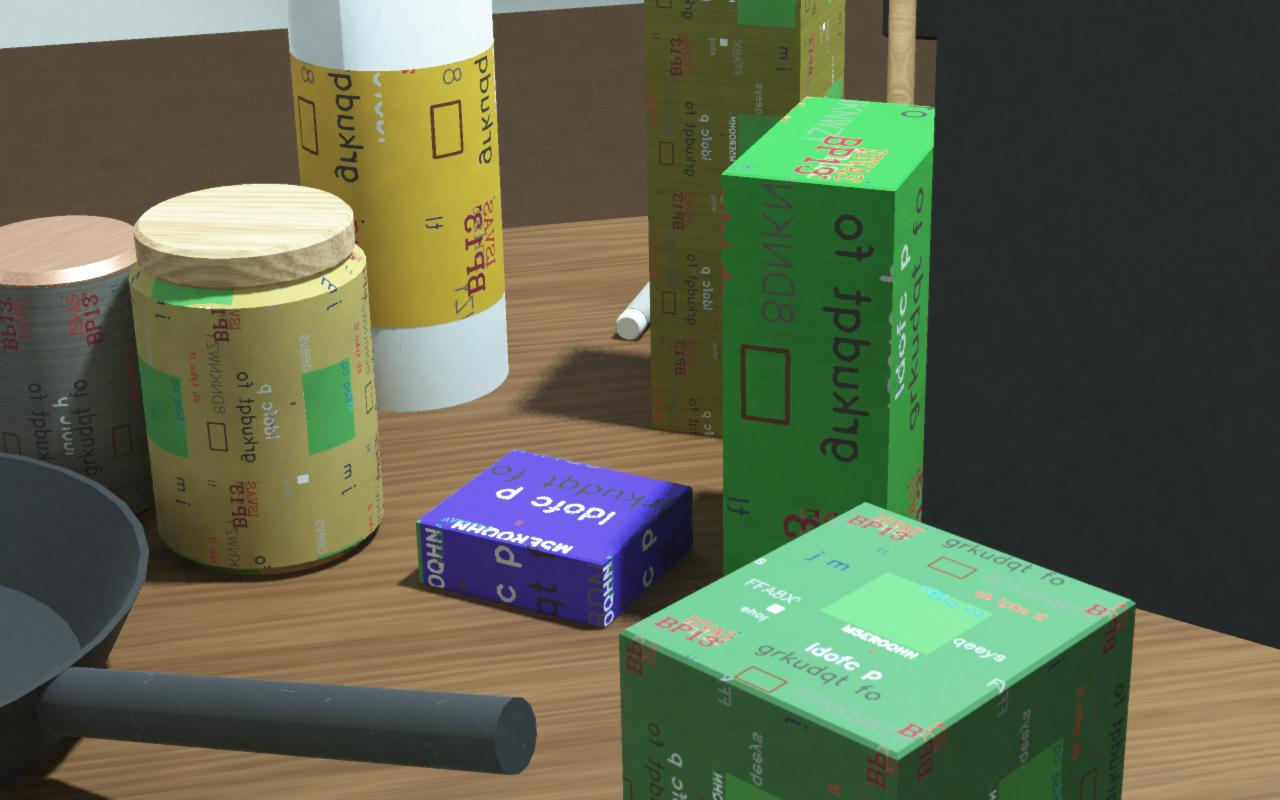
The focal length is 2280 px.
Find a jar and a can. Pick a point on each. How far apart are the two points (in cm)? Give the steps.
Jar: pixel (257, 377), depth: about 83.3 cm
Can: pixel (73, 352), depth: about 87.7 cm
Offset in the image plane: about 7.9 cm
Depth offset = 87.7 - 83.3 = 4.4 cm
Straight-line distance = sqrt(offset in the image plane^2 + depth offset^2) = sqrt(7.9^2 + 4.4^2) = 9.0 cm
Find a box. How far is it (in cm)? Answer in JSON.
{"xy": [824, 320], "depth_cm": 78.1}
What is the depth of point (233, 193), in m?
0.880
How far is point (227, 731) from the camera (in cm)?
67.8
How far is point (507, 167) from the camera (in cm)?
423.4
